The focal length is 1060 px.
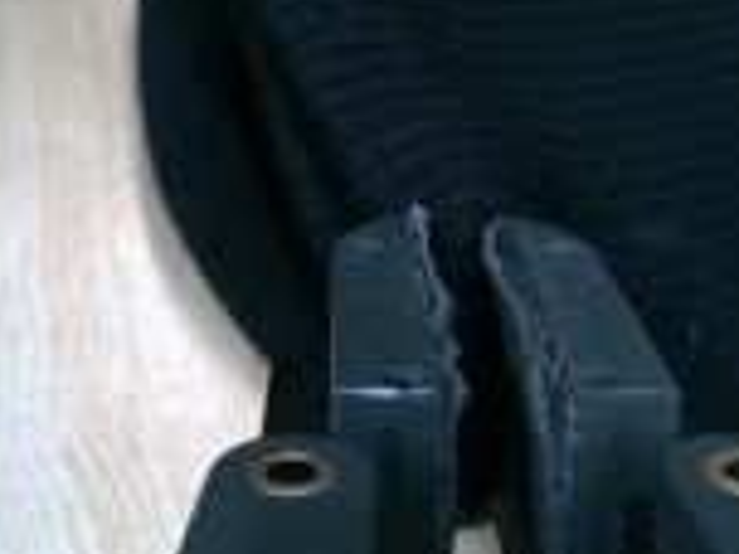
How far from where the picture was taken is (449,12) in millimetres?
119

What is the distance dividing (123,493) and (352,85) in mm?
55

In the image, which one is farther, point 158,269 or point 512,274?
point 158,269

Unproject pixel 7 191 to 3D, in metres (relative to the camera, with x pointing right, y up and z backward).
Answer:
(-0.050, 0.012, -0.144)

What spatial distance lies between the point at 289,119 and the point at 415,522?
5.0 centimetres

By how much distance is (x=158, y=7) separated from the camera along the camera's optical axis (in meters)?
0.129

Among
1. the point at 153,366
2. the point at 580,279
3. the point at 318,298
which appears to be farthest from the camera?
the point at 153,366

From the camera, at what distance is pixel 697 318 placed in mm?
100

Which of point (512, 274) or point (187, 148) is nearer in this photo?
point (512, 274)

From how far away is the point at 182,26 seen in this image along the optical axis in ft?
0.408

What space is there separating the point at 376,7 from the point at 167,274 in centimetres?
4.5

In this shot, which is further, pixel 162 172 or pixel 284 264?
pixel 162 172

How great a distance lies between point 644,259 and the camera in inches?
4.08

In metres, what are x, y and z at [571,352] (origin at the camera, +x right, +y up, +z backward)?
(0.014, -0.005, -0.072)

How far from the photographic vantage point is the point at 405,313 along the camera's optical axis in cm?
8.0

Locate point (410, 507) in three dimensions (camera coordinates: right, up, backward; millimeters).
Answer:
(3, -16, -73)

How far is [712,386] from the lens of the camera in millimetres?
97

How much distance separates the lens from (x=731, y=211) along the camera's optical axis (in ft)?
0.348

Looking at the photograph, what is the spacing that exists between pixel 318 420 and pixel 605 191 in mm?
47

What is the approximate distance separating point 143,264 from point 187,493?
0.102 ft

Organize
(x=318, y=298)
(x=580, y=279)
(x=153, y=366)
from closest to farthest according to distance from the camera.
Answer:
(x=580, y=279), (x=318, y=298), (x=153, y=366)

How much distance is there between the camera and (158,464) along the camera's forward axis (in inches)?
4.93

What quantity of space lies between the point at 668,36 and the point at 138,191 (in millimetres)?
71
